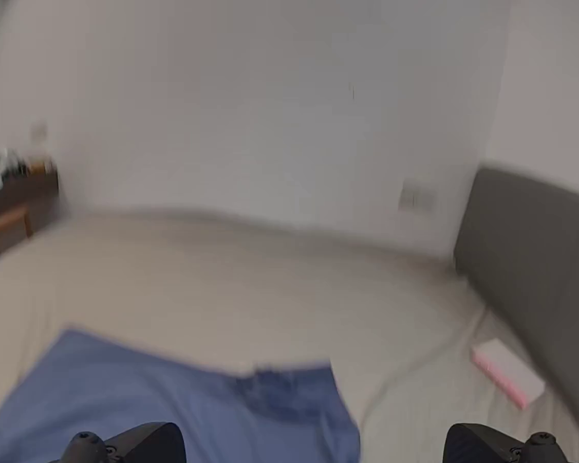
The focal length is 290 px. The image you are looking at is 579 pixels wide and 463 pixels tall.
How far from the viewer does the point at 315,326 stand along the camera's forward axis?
70.2 centimetres

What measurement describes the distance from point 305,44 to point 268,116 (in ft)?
1.223

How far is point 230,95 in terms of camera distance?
1254 mm

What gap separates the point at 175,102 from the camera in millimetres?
1281

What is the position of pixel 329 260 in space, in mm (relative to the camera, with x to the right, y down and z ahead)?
(150, 109, 1095)

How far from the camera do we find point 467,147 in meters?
1.198

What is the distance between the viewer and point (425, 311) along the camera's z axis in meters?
0.826

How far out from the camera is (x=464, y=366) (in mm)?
586

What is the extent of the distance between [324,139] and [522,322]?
1068mm

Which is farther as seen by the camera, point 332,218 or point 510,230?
point 332,218

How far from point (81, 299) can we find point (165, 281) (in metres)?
0.261

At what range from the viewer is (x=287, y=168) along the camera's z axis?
1.334 m

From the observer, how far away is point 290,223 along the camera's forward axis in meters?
1.408

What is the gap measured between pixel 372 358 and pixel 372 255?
664 millimetres

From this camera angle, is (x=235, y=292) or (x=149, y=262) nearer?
(x=235, y=292)

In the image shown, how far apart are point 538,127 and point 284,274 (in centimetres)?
112.0

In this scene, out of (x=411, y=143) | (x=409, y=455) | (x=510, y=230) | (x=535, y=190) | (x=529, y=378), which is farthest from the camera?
(x=411, y=143)

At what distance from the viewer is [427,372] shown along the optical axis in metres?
0.563

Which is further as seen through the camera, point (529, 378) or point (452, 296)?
point (452, 296)

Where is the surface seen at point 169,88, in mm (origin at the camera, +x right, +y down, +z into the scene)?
(-578, -711, 1262)

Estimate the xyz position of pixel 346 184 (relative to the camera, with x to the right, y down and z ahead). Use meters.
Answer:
(0.254, -0.222, 1.324)

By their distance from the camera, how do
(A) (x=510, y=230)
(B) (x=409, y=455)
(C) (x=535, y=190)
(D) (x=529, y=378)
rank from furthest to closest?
1. (A) (x=510, y=230)
2. (C) (x=535, y=190)
3. (D) (x=529, y=378)
4. (B) (x=409, y=455)

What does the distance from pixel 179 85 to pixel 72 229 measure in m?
0.837
